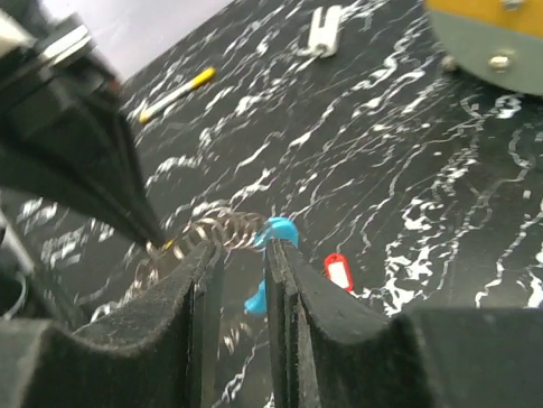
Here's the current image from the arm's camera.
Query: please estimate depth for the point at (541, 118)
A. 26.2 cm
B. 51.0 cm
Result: B.
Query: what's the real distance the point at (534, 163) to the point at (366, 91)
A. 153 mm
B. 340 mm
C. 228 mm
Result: C.
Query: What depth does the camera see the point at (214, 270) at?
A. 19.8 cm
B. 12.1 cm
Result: B.
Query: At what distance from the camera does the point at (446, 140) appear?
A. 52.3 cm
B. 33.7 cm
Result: A.
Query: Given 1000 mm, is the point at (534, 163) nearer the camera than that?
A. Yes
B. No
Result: A.
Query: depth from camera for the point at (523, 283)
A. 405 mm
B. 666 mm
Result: A.
